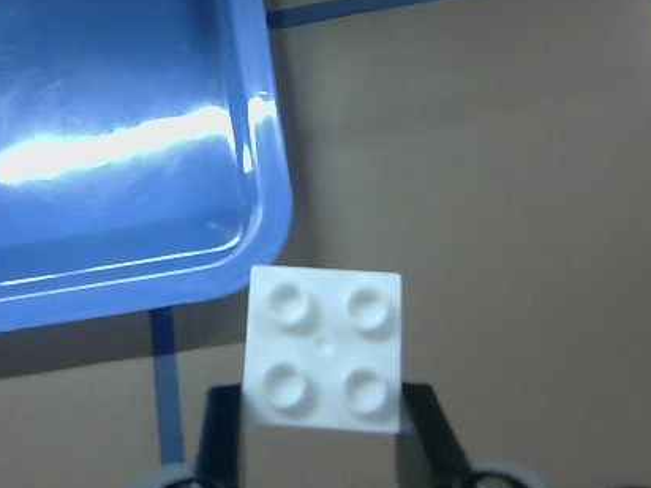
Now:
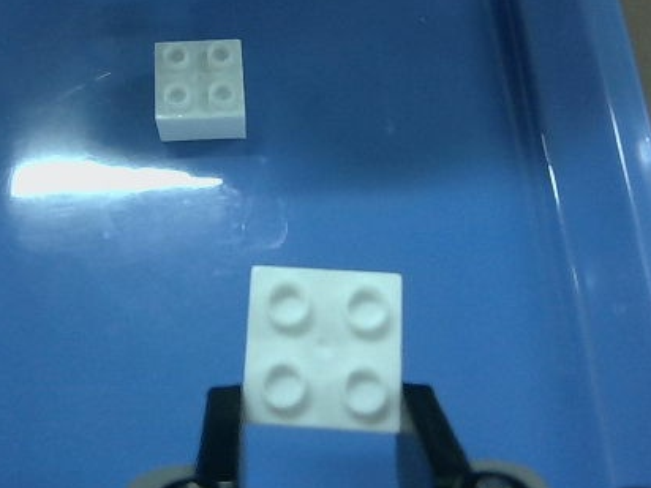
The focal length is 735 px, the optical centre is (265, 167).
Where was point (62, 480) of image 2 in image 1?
out of view
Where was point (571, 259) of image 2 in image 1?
[222, 44]
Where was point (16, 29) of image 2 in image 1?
out of view
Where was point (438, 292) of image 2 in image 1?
[125, 83]
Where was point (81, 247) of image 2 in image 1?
out of view
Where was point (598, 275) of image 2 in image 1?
[232, 49]
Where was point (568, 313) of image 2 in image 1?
[217, 82]
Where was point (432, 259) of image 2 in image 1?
[122, 61]
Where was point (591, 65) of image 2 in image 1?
out of view
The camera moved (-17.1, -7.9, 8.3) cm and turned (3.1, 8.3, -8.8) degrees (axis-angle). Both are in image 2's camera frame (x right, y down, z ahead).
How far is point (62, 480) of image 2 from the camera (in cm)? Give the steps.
In image 1: out of view, so can't triangulate
Depth by eye ~ 23.0 cm
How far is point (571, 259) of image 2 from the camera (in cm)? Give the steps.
In image 1: (222, 44)
Lens distortion: small
Corrected for the turn = (222, 44) rotated by (-3.1, -8.3, 8.8) degrees = (131, 69)
Shift in x = 131 - 571 = -440 px
Pixels from centre = 131 - 265 = -134 px
Depth = (focal length * move right - pixels from centre * move ahead) / shift = (735 * (-17.1) - (-134) * 8.3) / (-440) = (-12568.5 - (-1112.2)) / (-440) = -11456.3 / (-440) = 26.0 cm
